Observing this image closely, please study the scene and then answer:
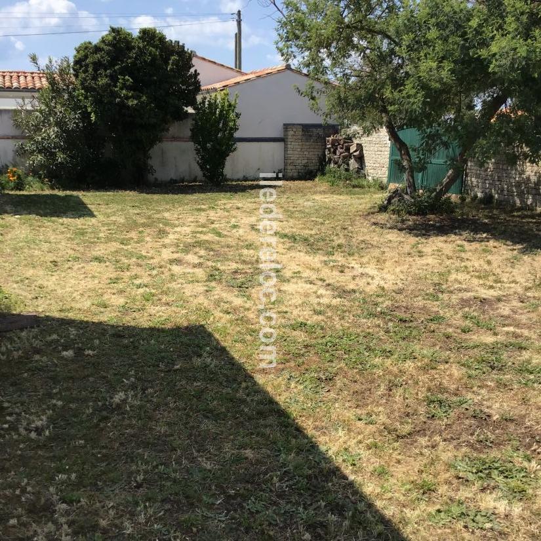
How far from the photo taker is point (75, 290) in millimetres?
5633

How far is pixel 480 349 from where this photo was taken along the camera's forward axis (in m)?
4.28

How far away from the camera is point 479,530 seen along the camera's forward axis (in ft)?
7.61

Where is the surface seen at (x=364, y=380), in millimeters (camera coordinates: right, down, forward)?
(714, 833, 3748)

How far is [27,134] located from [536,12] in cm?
1320

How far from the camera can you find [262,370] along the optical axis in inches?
154

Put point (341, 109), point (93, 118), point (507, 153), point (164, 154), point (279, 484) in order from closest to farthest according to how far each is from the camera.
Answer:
point (279, 484)
point (507, 153)
point (341, 109)
point (93, 118)
point (164, 154)

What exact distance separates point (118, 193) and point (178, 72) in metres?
4.13

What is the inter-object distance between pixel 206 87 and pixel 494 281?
18.0 meters

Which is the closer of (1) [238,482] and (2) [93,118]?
(1) [238,482]

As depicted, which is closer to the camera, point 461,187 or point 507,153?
point 507,153

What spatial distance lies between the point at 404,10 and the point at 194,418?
27.2ft

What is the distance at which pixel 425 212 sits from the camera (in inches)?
434

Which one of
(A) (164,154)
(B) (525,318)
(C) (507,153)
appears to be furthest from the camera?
(A) (164,154)

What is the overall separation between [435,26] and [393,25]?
90 cm

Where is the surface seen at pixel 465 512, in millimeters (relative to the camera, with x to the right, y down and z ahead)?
(956, 1188, 2434)

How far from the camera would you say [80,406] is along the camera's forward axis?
10.8 feet

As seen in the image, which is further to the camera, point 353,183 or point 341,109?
point 353,183

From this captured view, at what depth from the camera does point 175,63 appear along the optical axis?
14.5 meters

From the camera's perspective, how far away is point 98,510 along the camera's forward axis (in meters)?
2.37

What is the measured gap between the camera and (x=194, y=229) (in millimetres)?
9406

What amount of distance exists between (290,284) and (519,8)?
5.56m

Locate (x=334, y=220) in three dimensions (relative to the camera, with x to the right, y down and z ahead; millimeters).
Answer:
(1330, -1042, 10359)
